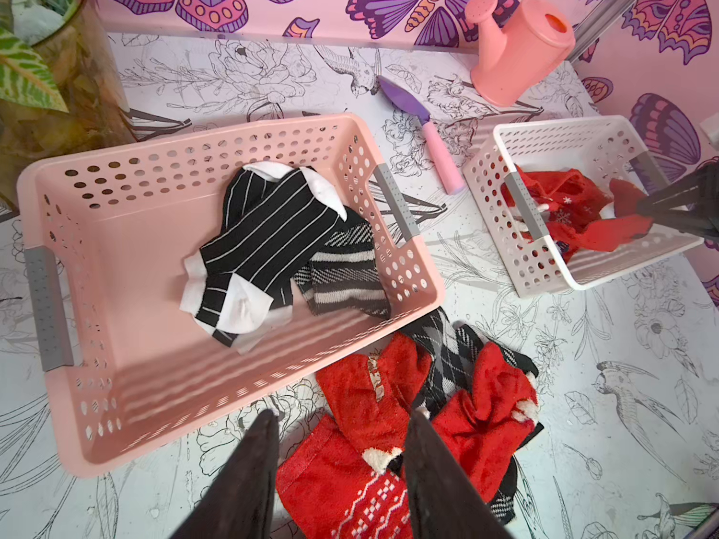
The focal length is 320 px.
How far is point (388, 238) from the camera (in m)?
0.351
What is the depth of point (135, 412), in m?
0.266
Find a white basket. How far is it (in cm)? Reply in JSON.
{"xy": [594, 146], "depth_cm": 55.1}
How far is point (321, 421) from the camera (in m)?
0.293
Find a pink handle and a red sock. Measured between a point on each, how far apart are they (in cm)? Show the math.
Pink handle: pixel (447, 170), depth ≈ 44.5 cm
Red sock: pixel (370, 388), depth ≈ 27.8 cm
Gap across the image ≈ 24.3 cm
Depth gap = 44.5 − 27.8 = 16.7 cm
Straight-line distance = √(gap across the image² + depth gap²) = √(24.3² + 16.7²) = 29.5 cm
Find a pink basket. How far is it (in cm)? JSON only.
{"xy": [121, 210], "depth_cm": 31.5}
